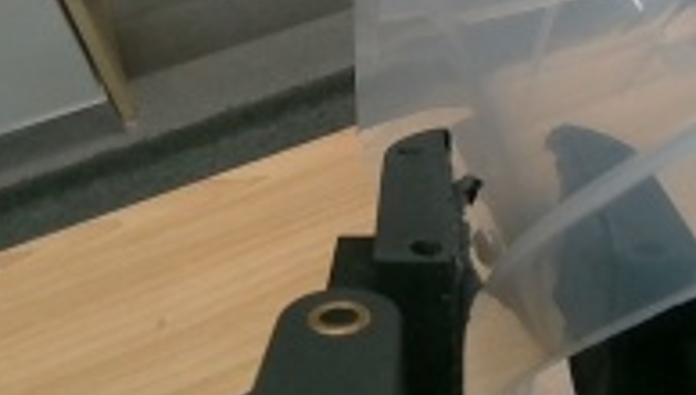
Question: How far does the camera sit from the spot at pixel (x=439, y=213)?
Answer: 8.8 cm

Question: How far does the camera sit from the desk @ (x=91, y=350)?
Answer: 40.2 cm

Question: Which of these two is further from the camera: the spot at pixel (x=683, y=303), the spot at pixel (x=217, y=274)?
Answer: The spot at pixel (x=217, y=274)

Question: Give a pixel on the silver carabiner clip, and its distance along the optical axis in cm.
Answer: Not in this picture

